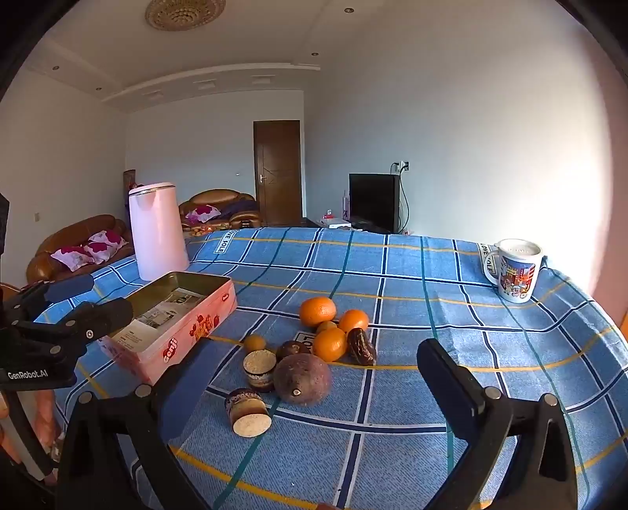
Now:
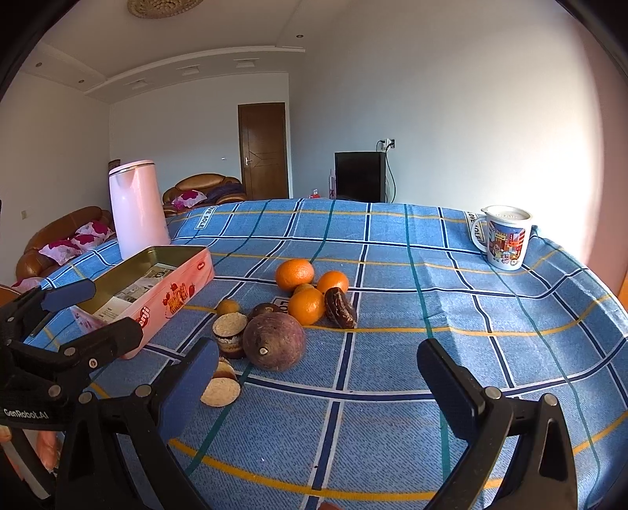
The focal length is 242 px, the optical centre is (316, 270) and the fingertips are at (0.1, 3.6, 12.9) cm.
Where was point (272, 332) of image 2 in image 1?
[303, 374]
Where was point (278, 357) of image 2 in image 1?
[307, 396]
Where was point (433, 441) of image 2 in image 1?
[440, 468]
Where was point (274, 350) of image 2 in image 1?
[305, 390]
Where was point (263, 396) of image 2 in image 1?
[292, 428]
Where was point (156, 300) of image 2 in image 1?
[184, 332]
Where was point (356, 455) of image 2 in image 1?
[374, 480]
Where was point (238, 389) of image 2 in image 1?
[269, 422]
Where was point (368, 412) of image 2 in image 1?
[385, 443]
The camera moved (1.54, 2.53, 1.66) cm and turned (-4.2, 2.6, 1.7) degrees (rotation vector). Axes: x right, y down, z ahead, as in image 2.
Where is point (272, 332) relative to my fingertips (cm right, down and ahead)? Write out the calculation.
Match in image 1: (303, 374)
Lens distortion: small
With the camera's turn undone = (303, 374) rotated by (4.2, -2.6, -1.7) degrees = (295, 354)
Disparity in x = 295 − 272 = 23 px
Pixels from centre = 295 − 316 = -21 px
Depth = (focal length × move right − pixels from centre × move ahead) / disparity = (242 × 1.54 − (-21) × 1.66) / 23 = (372.68 − (-34.86)) / 23 = 407.54 / 23 = 17.7 cm
Right of the camera ≈ -3.4 cm
Down from the camera ≈ 4.7 cm
Offset = (right, down, depth) − fingertips = (-3.4, 4.7, 17.7) − (0.1, 3.6, 12.9) = (-3.5, 1.1, 4.8) cm
Between the fingers? no
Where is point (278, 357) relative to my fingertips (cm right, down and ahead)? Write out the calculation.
Match in image 1: (307, 396)
Lens distortion: too large to triangulate
Estimated depth ≈ 16.6 cm
Right of the camera ≈ -2.8 cm
Down from the camera ≈ 6.4 cm
Offset = (right, down, depth) − fingertips = (-2.8, 6.4, 16.6) − (0.1, 3.6, 12.9) = (-2.9, 2.8, 3.7) cm
Between the fingers? no
